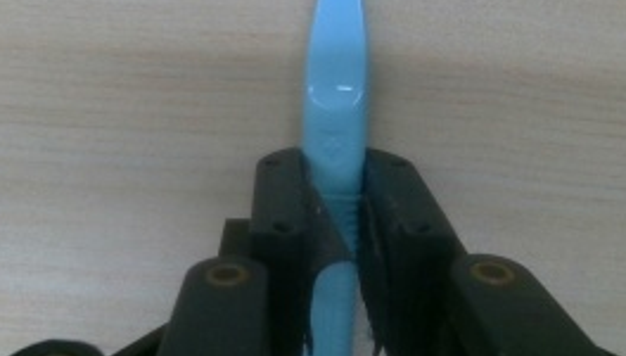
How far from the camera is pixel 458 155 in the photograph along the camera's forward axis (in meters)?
0.12

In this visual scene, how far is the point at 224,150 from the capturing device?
4.53 inches

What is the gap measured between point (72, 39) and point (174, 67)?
23 mm

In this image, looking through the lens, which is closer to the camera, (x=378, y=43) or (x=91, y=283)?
(x=378, y=43)

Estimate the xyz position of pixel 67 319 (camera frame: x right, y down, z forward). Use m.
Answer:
(-0.062, 0.035, 0.127)

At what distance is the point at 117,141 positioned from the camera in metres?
0.11

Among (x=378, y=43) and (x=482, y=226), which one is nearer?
(x=378, y=43)

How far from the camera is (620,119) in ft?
0.38

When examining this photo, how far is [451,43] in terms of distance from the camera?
0.11 m

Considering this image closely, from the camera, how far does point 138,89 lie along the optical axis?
0.360 ft

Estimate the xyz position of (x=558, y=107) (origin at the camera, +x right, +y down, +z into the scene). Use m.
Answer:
(0.053, -0.015, 0.113)

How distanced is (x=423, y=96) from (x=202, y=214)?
5.7 cm

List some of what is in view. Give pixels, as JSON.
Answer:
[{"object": "blue toothbrush", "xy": [340, 51]}]

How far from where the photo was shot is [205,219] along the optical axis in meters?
0.12

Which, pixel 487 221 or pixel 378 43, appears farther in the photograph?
pixel 487 221

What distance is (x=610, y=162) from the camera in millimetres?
117

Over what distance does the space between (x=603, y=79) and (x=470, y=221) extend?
0.04 metres
